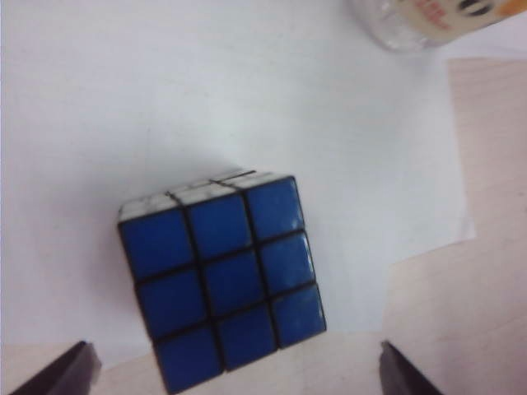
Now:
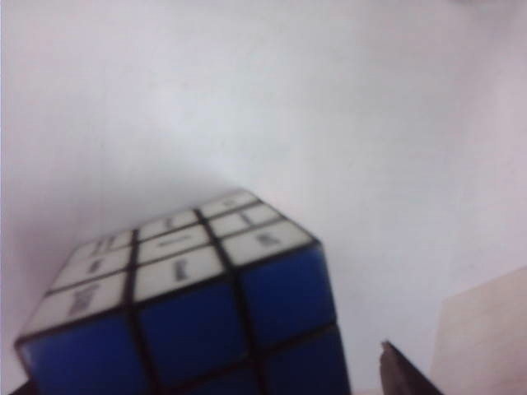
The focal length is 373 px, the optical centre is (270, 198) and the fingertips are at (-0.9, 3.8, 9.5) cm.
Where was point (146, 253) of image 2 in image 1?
[182, 194]
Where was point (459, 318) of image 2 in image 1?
[404, 280]
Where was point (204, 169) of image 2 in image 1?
[216, 152]
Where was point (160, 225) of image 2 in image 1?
[185, 187]
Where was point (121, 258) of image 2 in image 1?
[164, 199]
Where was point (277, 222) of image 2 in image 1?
[267, 175]
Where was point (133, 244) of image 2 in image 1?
[169, 195]
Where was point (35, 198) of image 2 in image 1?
[101, 161]
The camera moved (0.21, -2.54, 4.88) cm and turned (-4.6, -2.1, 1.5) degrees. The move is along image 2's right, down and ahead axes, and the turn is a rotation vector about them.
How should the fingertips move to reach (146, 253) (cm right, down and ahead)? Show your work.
In image 1: (182, 194)
Lens distortion: small
Corrected for the turn = (182, 194) rotated by (4.6, 2.1, -1.5) degrees = (196, 166)
Disparity in y = 166 − 253 = -87 px
Pixels from centre = 166 − 198 = -32 px
Depth = (focal length × move down − pixels from centre × move ahead) ÷ disparity = (373 × (-2.54) − (-32) × 4.88) ÷ (-87) = (-947.42 − (-156.16)) ÷ (-87) = -791.26 ÷ (-87) = 9.1 cm
Right of the camera = (x − centre x) × depth ÷ focal length = (146 − 270) × 9.1 ÷ 373 = -3.0 cm
Down from the camera = (y − centre y) × depth ÷ focal length = (253 − 198) × 9.1 ÷ 373 = 1.3 cm
Offset = (right, down, depth) − fingertips = (-3.0, 1.3, 9.1) − (-0.9, 3.8, 9.5) = (-2.1, -2.5, -0.4) cm
Between the fingers? no
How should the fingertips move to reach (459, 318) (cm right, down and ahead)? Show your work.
In image 1: (404, 280)
Lens distortion: small
Corrected for the turn = (404, 280) rotated by (4.6, 2.1, -1.5) degrees = (419, 246)
Disparity in y = 246 − 318 = -72 px
Pixels from centre = 246 − 198 = 48 px
Depth = (focal length × move down − pixels from centre × move ahead) ÷ disparity = (373 × (-2.54) − 48 × 4.88) ÷ (-72) = (-947.42 − 234.24) ÷ (-72) = -1181.66 ÷ (-72) = 16.4 cm
Right of the camera = (x − centre x) × depth ÷ focal length = (459 − 270) × 16.4 ÷ 373 = 8.3 cm
Down from the camera = (y − centre y) × depth ÷ focal length = (318 − 198) × 16.4 ÷ 373 = 5.3 cm
Offset = (right, down, depth) − fingertips = (8.3, 5.3, 16.4) − (-0.9, 3.8, 9.5) = (9.2, 1.5, 6.9) cm
Between the fingers? no
